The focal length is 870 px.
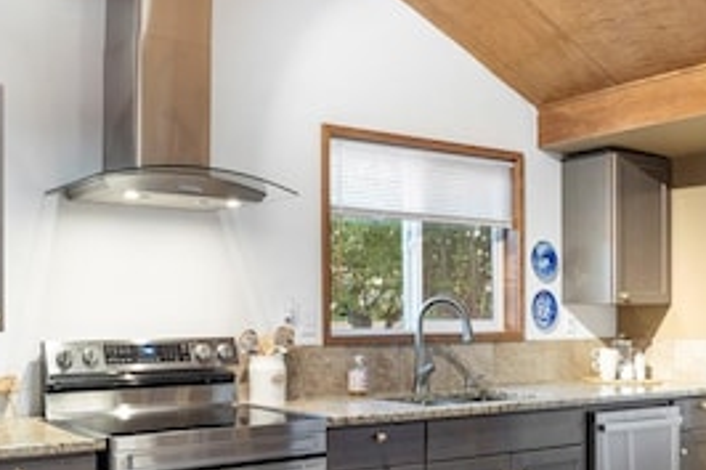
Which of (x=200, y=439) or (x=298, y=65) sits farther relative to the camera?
(x=298, y=65)

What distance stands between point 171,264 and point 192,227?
18 cm

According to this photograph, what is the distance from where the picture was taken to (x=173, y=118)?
3.03 m

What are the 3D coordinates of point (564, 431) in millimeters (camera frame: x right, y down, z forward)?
(870, 828, 3660)

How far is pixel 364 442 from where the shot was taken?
3.02 m

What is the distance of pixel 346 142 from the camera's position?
394 centimetres

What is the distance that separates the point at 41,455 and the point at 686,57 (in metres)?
3.11

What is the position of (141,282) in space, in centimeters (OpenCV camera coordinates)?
(-80, 18, 320)

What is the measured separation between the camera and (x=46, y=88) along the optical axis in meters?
3.05

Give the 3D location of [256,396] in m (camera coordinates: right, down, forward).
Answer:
(-0.39, 0.64, 3.36)

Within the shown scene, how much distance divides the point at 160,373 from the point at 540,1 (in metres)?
2.22

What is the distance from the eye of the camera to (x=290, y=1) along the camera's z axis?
149 inches

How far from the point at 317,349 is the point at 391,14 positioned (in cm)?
157

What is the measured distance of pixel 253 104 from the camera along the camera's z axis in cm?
361

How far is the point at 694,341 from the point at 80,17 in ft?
11.3

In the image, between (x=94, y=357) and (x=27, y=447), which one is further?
(x=94, y=357)

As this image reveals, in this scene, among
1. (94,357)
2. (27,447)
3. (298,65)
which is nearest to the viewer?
(27,447)

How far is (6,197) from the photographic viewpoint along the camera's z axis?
2899mm

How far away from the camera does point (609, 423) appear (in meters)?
3.82

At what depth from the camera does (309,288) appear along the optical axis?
368 cm

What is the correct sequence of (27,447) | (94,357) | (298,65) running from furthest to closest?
(298,65) > (94,357) > (27,447)

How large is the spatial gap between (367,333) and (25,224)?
1613 mm

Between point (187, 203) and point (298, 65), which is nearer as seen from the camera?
point (187, 203)
